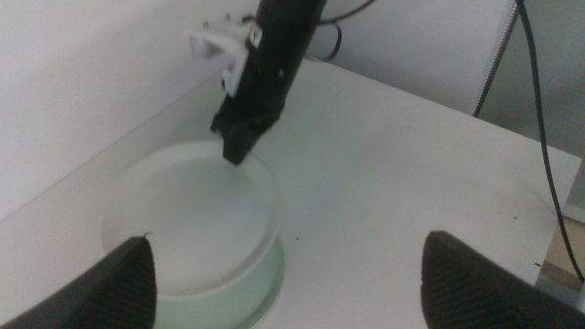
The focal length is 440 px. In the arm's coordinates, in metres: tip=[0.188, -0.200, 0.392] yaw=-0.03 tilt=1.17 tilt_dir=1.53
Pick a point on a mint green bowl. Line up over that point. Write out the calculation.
Mint green bowl: pixel (269, 280)
Going straight down, the gripper lands: below the image
Gap right in the image ≈ -0.010 m
Gap up in the image ≈ 0.219 m
Image right, in the arm's axes = (cos(yaw), sin(yaw)) = (cos(-0.03), sin(-0.03)) = (1.000, -0.030)
Image up, in the arm's axes = (-sin(yaw), cos(yaw)) = (0.030, 1.000)
Move = gap right · image right + gap up · image up = -0.010 · (1.000, -0.030) + 0.219 · (0.030, 1.000) = (-0.003, 0.219) m
New position = tip + move = (0.188, -0.200) + (-0.003, 0.219) = (0.185, 0.019) m
Distance to move = √((-0.003)² + 0.219²) = 0.219 m
Lined up before moving (within 0.02 m)? 0.219 ≥ 0.02, so no
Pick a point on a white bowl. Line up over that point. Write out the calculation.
White bowl: pixel (191, 223)
Going straight down, the gripper lands: below the image
Gap right in the image ≈ -0.094 m
Gap up in the image ≈ 0.239 m
Image right, in the arm's axes = (cos(yaw), sin(yaw)) = (cos(-0.03), sin(-0.03)) = (1.000, -0.030)
Image up, in the arm's axes = (-sin(yaw), cos(yaw)) = (0.030, 1.000)
Move = gap right · image right + gap up · image up = -0.094 · (1.000, -0.030) + 0.239 · (0.030, 1.000) = (-0.087, 0.242) m
New position = tip + move = (0.188, -0.200) + (-0.087, 0.242) = (0.101, 0.042) m
Distance to move = √((-0.087)² + 0.242²) = 0.257 m
Lined up before moving (within 0.02 m)? 0.257 ≥ 0.02, so no
